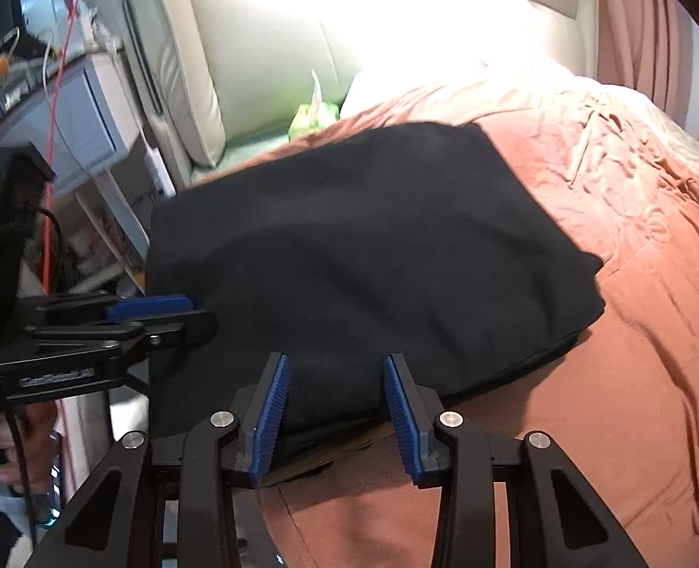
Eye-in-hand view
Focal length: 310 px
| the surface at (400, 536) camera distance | 0.136 meters |
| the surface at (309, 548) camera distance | 0.130 meters |
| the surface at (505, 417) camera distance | 0.191 meters |
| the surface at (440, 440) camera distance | 0.073 meters |
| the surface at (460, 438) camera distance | 0.069 meters |
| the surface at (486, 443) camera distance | 0.066 meters |
